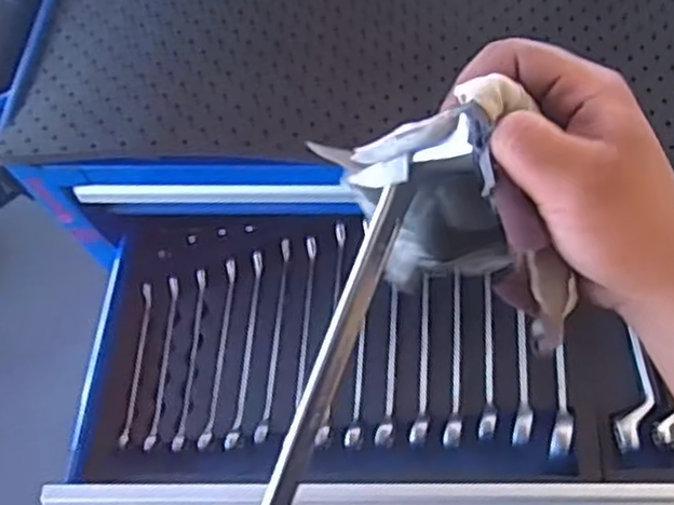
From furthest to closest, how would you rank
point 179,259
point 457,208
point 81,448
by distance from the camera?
1. point 179,259
2. point 81,448
3. point 457,208

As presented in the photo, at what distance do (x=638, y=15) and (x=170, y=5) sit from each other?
16.09 inches

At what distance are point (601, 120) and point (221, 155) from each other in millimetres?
372

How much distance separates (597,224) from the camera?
278 millimetres

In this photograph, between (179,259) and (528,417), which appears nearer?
(528,417)

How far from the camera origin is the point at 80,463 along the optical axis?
697mm

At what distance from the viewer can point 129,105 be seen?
0.641 meters

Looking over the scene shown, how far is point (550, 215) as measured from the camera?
28.5cm

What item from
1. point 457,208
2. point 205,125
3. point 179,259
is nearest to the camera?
point 457,208

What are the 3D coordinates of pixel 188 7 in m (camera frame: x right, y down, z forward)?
(-0.125, -0.212, 0.690)

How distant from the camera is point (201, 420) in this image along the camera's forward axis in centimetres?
71.4

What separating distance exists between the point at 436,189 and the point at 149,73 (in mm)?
387

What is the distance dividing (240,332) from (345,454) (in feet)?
0.508

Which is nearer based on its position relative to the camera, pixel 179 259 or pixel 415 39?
pixel 415 39

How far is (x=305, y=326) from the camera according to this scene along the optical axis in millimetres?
730

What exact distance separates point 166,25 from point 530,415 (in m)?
0.452

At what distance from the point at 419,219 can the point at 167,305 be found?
1.491ft

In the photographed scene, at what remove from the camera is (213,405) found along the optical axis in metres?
0.719

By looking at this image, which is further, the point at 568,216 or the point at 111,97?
the point at 111,97

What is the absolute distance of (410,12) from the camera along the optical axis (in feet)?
2.218

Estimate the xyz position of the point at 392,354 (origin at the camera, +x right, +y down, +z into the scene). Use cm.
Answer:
(5.2, 9.1, 70.7)

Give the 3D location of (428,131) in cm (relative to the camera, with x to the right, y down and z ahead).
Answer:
(3.6, -4.7, 29.9)

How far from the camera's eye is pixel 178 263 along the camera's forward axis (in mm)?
780
